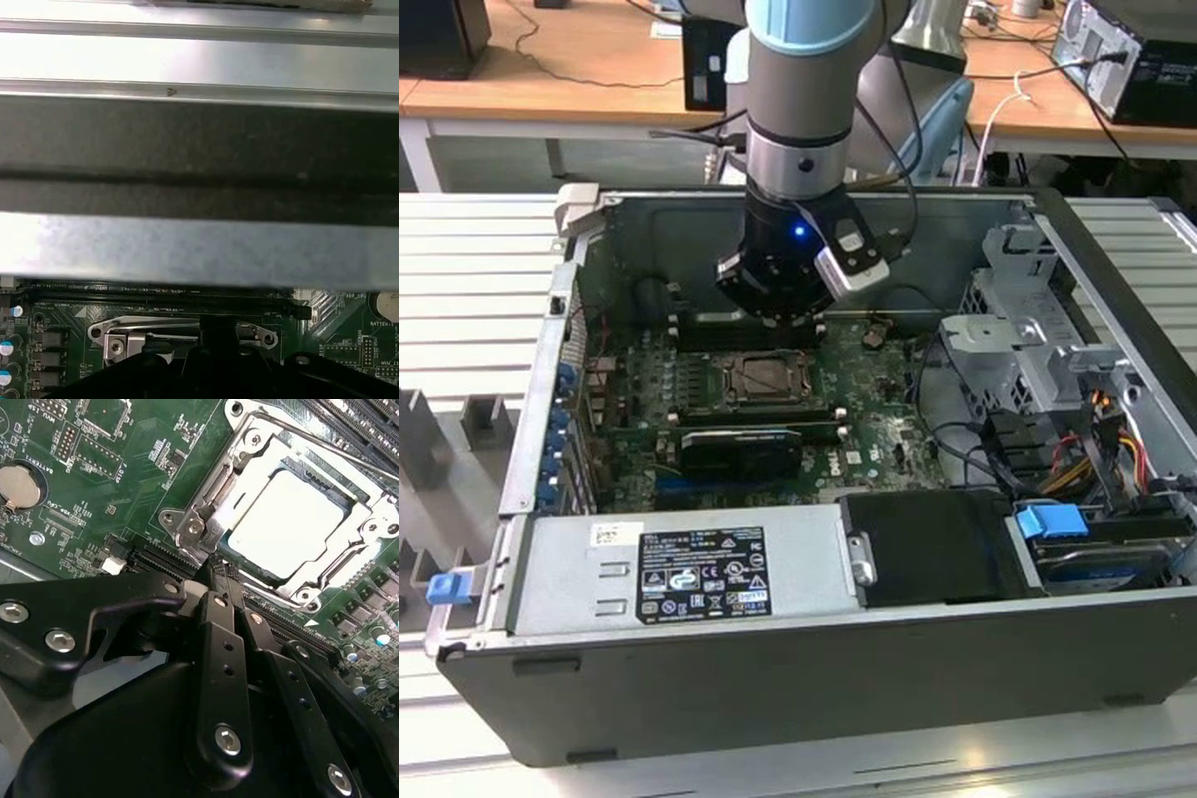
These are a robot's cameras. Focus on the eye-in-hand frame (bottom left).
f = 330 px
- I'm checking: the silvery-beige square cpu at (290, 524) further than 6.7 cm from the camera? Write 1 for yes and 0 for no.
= 1
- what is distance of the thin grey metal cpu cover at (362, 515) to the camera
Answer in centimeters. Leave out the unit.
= 15.0
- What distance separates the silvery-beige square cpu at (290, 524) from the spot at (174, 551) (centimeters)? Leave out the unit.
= 5.8
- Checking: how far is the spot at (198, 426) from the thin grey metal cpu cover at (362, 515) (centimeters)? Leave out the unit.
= 8.4
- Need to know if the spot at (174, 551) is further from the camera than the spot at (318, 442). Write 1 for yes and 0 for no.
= 1
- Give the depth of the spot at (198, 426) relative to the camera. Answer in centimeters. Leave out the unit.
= 13.7
